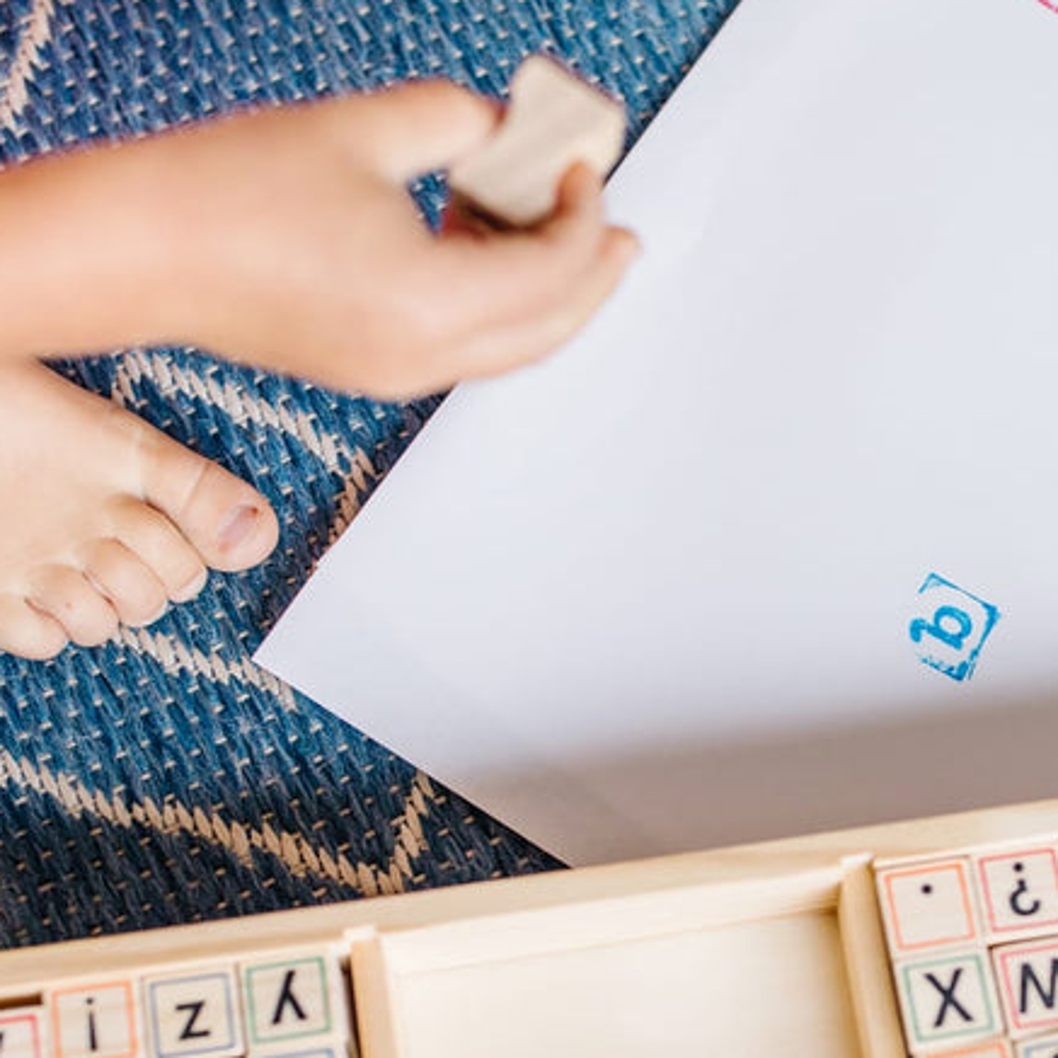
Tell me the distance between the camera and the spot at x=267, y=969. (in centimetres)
45.3 centimeters from the camera.
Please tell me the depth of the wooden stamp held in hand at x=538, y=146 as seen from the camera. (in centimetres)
The depth is 41.4 centimeters.
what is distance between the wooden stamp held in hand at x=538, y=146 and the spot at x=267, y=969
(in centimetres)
That's roughly 13.4 centimeters.
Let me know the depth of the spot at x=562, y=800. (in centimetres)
That's 50.4 centimeters.
